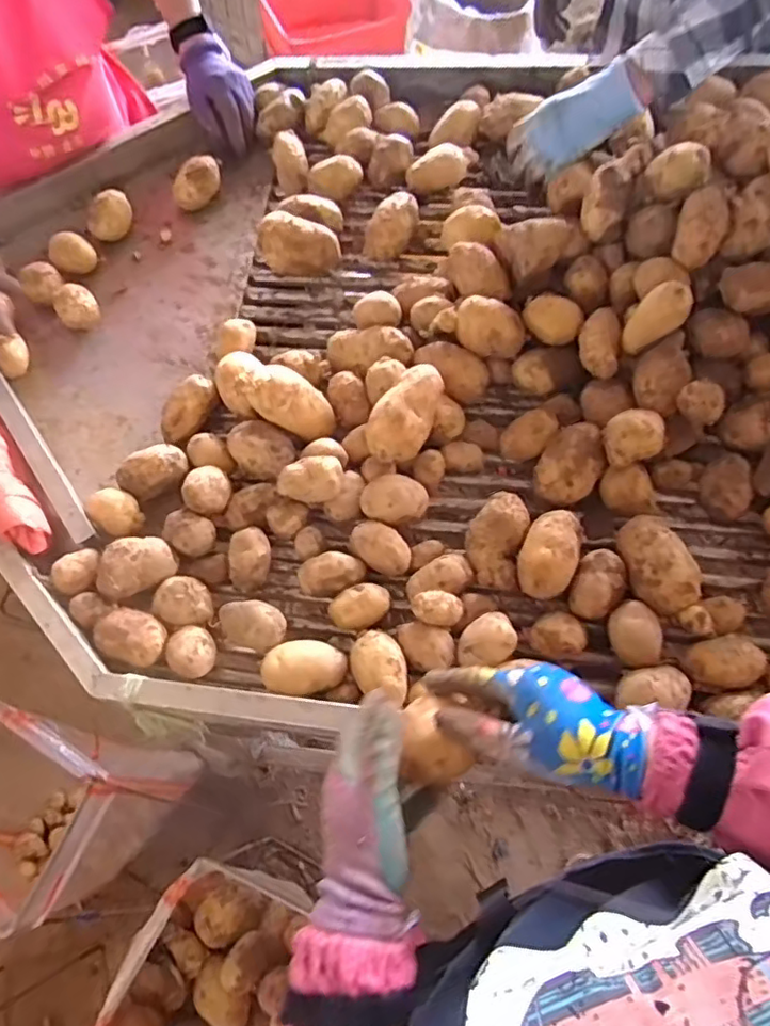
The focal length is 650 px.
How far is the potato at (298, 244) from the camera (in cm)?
87.0
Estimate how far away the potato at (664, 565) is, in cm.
66.0
